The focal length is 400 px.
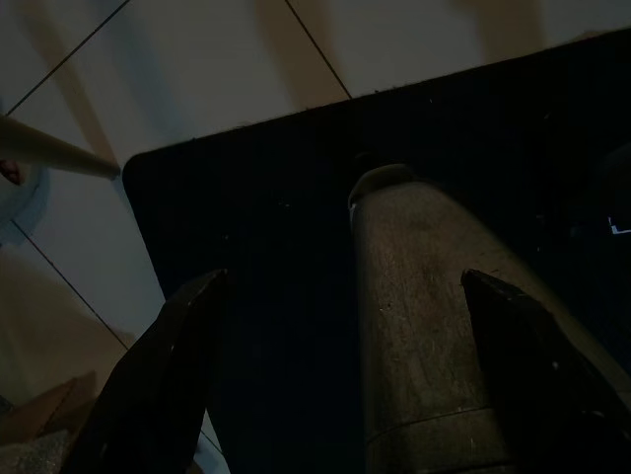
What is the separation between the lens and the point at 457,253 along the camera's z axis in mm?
145

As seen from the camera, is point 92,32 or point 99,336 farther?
point 99,336

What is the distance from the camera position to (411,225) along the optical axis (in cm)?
16.7

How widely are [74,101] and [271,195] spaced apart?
0.307 meters

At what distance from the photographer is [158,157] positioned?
563 millimetres

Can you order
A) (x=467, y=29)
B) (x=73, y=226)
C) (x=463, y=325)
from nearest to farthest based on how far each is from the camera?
(x=463, y=325) < (x=467, y=29) < (x=73, y=226)

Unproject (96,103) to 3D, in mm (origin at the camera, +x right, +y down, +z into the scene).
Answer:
(-312, -186, 558)

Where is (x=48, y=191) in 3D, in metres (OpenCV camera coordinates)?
(-0.401, -0.068, 0.591)

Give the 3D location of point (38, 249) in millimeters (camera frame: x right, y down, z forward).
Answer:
(-432, 19, 614)

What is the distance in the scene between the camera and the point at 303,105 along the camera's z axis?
54.0cm

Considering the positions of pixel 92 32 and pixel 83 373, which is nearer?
pixel 92 32

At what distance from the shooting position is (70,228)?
60.2 cm

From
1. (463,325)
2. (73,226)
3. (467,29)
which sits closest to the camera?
(463,325)

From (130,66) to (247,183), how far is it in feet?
0.734

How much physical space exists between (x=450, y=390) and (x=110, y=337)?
0.663m

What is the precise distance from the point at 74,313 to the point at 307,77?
1.678 ft

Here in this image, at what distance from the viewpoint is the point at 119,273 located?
24.08 inches

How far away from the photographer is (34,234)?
2.000 ft

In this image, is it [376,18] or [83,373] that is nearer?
[376,18]

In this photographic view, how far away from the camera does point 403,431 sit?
0.333ft

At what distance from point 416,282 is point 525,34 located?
0.506 meters

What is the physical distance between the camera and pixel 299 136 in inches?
21.50

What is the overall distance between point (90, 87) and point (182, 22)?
15.9 cm
